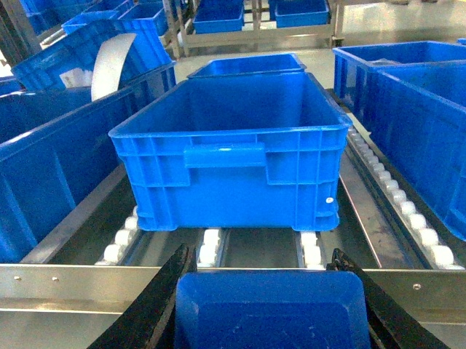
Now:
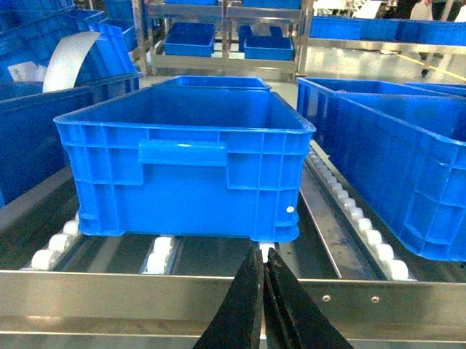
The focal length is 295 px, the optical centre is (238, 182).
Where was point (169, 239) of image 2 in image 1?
[216, 231]
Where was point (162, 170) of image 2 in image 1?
[206, 172]
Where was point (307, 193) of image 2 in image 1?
[347, 178]
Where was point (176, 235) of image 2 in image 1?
[223, 227]
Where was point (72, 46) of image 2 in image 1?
[112, 50]
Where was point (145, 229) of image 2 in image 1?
[195, 223]
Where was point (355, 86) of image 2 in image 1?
[398, 51]
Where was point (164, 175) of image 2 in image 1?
[209, 176]
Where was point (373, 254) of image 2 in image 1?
[416, 239]
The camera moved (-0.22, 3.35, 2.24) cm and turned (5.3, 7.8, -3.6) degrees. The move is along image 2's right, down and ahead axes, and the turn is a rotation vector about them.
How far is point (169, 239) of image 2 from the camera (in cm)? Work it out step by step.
Same point in image 1: (216, 231)
Lens distortion: small
Corrected for the turn = (216, 231) rotated by (-5.3, -7.8, 3.6) degrees = (170, 258)
Parallax in y = 258 - 239 = 19 px
Pixels from centre = 258 - 182 = 76 px
Depth = (focal length * move down - pixels from centre * move ahead) / parallax = (295 * 3.35 - 76 * 2.24) / 19 = (988.25 - 170.24) / 19 = 818.01 / 19 = 43.1 cm
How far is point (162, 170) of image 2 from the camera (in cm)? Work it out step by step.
Same point in image 1: (206, 172)
Lens distortion: small
Corrected for the turn = (206, 172) rotated by (-5.3, -7.8, 3.6) degrees = (164, 196)
Parallax in y = 196 - 170 = 26 px
Pixels from centre = 196 - 182 = 14 px
Depth = (focal length * move down - pixels from centre * move ahead) / parallax = (295 * 3.35 - 14 * 2.24) / 26 = (988.25 - 31.36) / 26 = 956.89 / 26 = 36.8 cm
